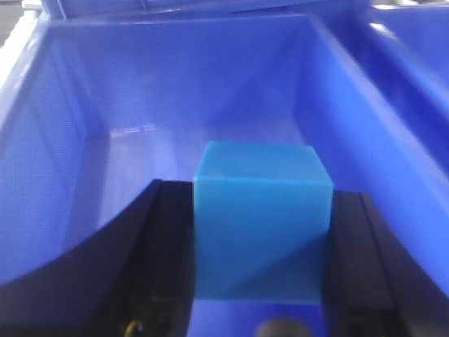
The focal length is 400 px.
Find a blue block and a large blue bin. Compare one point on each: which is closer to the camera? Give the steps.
Blue block: at (262, 228), depth ≈ 9.8 cm
Large blue bin: at (123, 114), depth ≈ 56.0 cm
Depths: 9.8 < 56.0
Closer: blue block
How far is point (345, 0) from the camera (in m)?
0.567
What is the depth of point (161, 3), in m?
0.524
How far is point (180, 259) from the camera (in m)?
0.086
